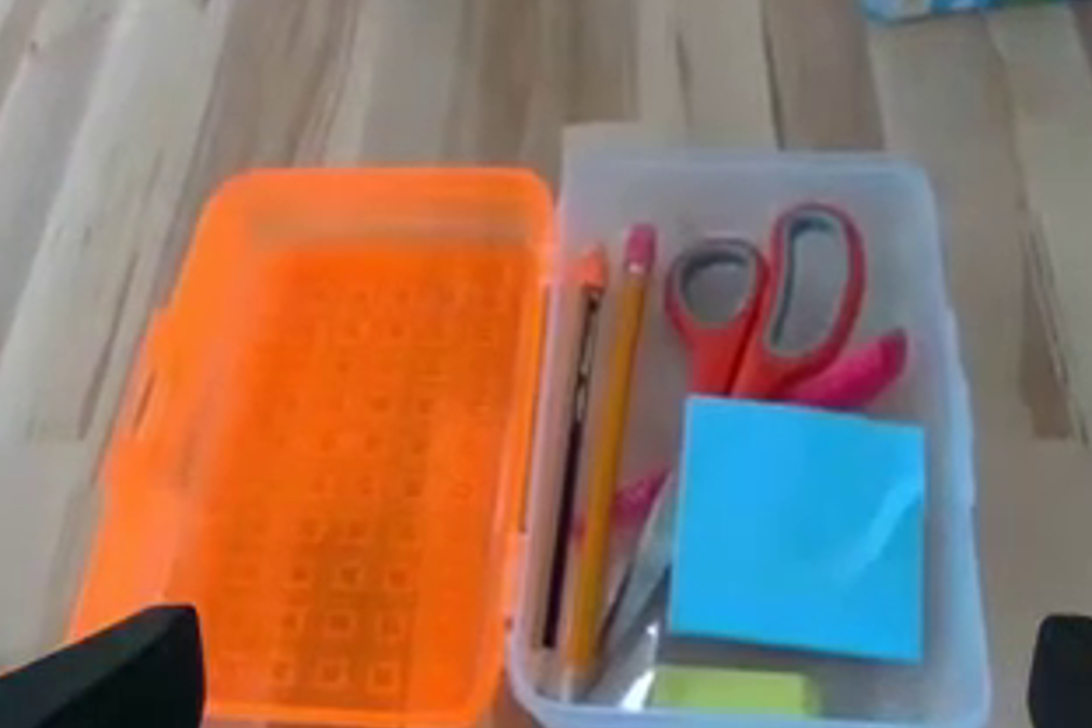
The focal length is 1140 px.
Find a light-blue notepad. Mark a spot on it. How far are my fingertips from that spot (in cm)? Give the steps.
Where the fingertips would meet: pixel (645, 672), depth ≈ 11.0 cm
Light-blue notepad: pixel (799, 537), depth ≈ 35.2 cm
Forward = object depth − fingertip depth = 35.2 − 11.0 = 24.2 cm
Right of the fingertips ≈ 7.0 cm
Down from the fingertips ≈ 0.1 cm
Straight-line distance = √(forward² + right² + down²) = √(24.2² + 7.0² + 0.1²) = 25.2 cm
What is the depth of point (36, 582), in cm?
39.9
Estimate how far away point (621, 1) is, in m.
0.530
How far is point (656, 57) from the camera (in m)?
0.507
